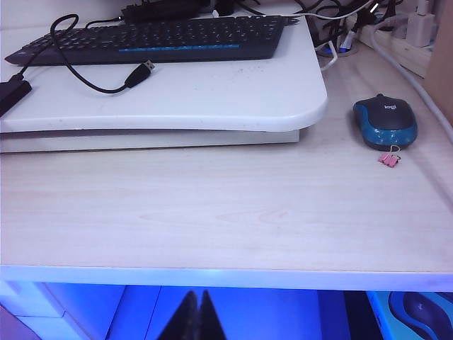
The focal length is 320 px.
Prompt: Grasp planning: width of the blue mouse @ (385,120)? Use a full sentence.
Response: A gripper closing on the blue mouse @ (385,120) needs an opening of about 0.057 meters.

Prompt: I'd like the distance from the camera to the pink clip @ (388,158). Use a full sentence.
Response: The camera is separated from the pink clip @ (388,158) by 0.332 meters.

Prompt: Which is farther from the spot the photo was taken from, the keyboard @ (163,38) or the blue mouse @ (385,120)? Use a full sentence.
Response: Looking at the keyboard @ (163,38) and the blue mouse @ (385,120), the one further back is the keyboard.

